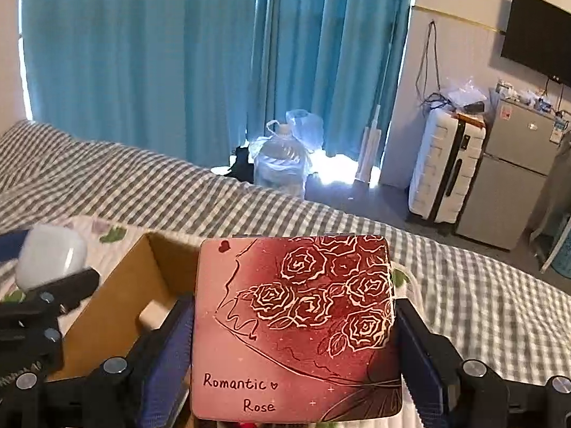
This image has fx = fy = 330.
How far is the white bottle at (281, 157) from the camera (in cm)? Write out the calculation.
True size ≈ 24.7 cm
Edges: (259, 150), (307, 165)
Size in pixels = √((307 − 259)² + (165 − 150)²) = 50 px
Distance = focal length × true size / size in pixels = 330 × 24.7 / 50 = 163.0 cm
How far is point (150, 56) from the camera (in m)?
1.180
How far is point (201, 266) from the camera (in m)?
0.117
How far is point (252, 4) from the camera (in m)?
1.748
